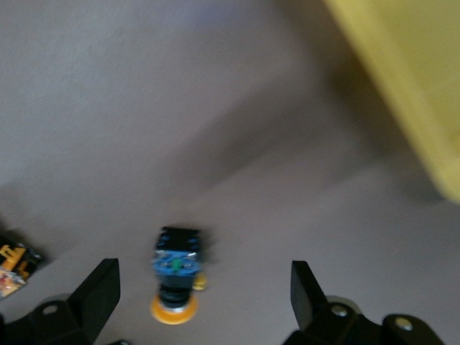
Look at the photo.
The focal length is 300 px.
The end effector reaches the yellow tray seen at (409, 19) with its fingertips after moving 12cm right, 14cm up and 4cm forward.
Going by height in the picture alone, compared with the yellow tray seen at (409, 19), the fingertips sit lower.
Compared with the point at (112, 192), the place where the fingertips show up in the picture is lower.
